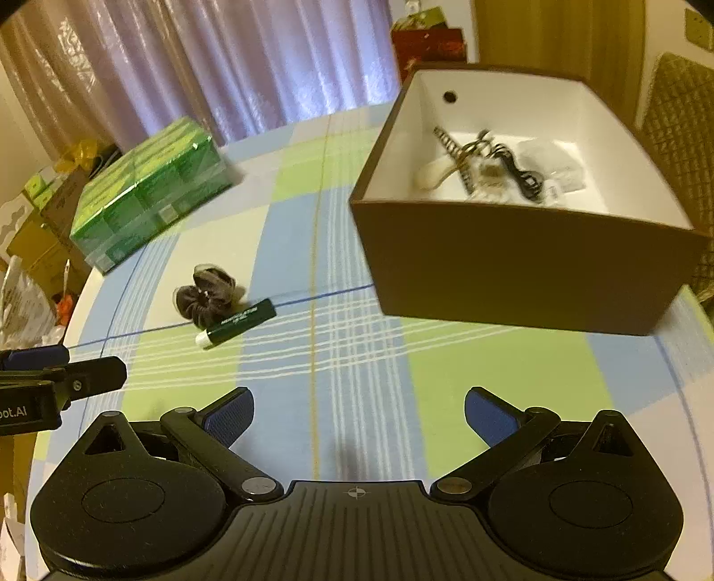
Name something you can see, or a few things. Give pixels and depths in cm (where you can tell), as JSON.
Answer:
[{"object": "black cable", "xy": [520, 172]}, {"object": "dark scrunchie", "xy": [208, 295], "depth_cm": 29.5}, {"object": "white cap", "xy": [204, 340], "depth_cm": 29.3}, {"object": "brown box", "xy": [513, 263], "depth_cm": 19.2}]

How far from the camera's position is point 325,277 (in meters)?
0.321

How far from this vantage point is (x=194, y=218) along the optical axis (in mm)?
449

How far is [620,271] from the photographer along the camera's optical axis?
0.166 metres

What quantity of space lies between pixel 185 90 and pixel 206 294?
1.316 metres

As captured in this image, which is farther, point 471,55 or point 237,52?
point 237,52

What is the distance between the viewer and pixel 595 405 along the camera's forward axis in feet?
0.628

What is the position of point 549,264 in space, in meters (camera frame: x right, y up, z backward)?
(0.121, 0.029, -0.183)

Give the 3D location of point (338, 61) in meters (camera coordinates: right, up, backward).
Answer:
(-0.069, 1.041, -1.122)

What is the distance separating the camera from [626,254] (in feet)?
0.503

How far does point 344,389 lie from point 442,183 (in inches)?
10.48

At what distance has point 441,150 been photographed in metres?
0.413

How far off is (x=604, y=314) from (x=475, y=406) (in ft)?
0.550

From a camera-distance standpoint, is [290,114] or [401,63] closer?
[401,63]

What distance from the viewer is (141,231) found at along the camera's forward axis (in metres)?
0.425

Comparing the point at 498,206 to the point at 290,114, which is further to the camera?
the point at 290,114

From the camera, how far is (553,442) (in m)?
0.075

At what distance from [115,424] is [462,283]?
0.694ft
